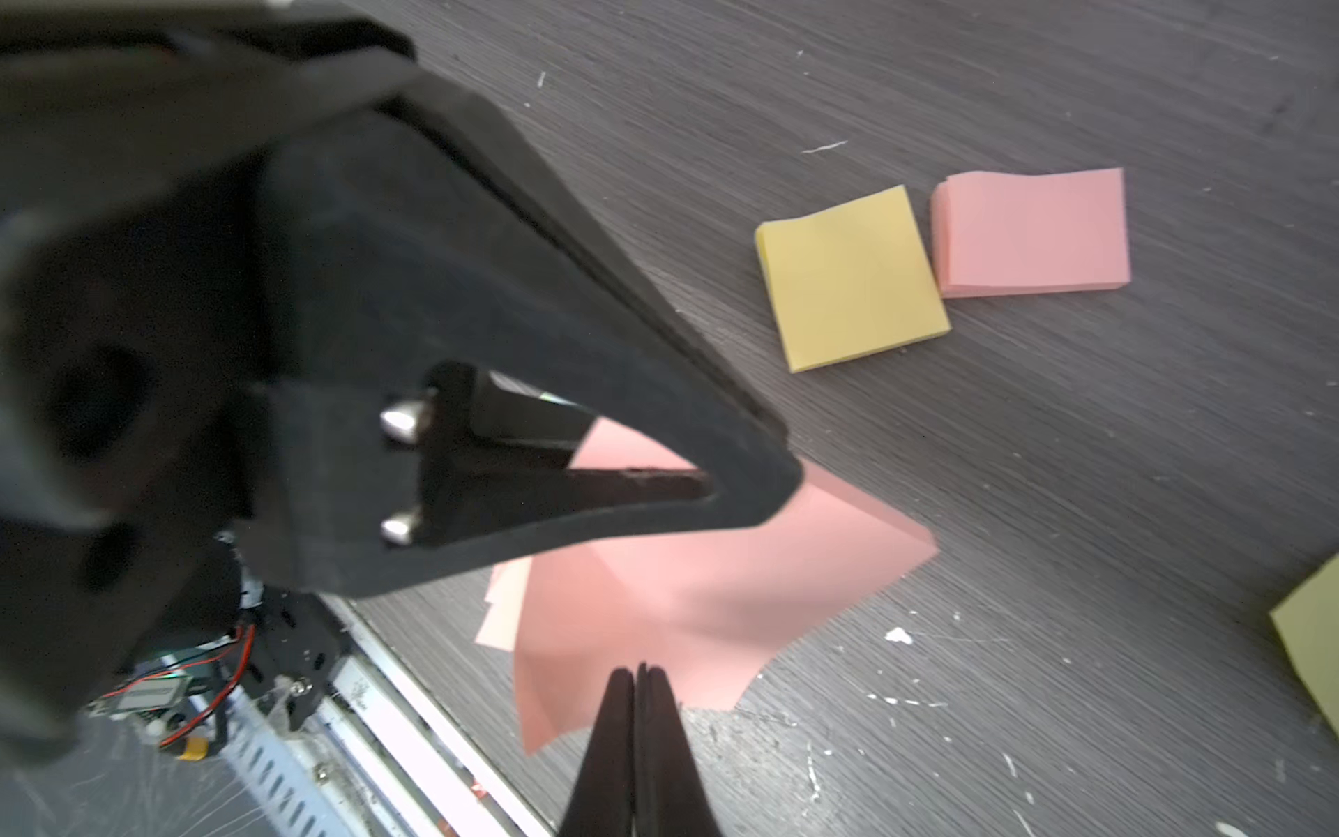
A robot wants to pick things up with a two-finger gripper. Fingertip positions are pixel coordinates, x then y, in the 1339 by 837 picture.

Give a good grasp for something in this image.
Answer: [[905, 172], [960, 349]]

